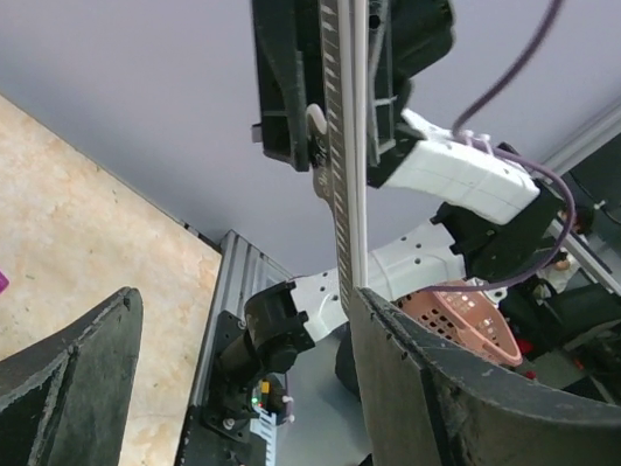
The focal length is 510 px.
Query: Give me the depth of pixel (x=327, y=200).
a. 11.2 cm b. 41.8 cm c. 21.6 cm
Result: c. 21.6 cm
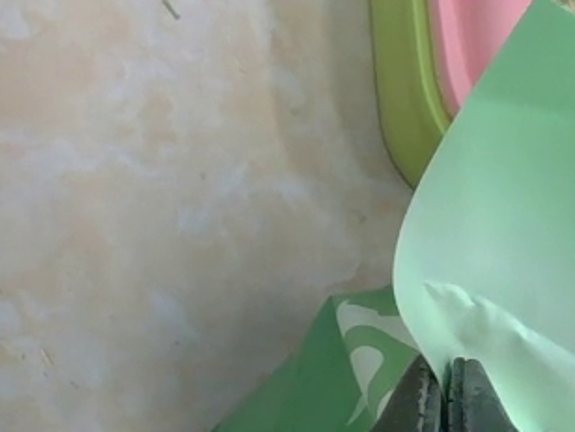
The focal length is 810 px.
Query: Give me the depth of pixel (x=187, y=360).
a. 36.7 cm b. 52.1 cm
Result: a. 36.7 cm
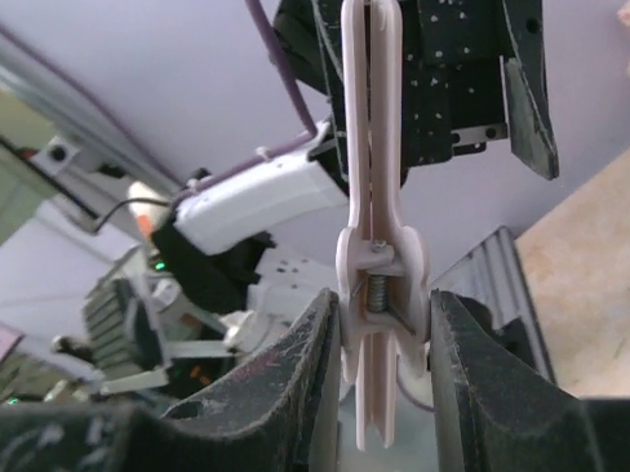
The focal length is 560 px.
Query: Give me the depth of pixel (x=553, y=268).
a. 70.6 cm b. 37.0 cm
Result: a. 70.6 cm
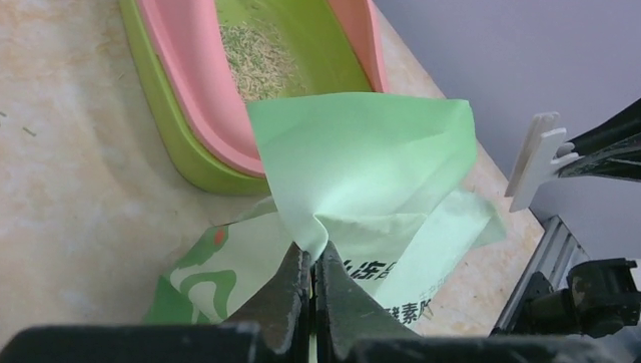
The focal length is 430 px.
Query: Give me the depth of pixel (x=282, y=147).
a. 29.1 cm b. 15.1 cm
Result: b. 15.1 cm
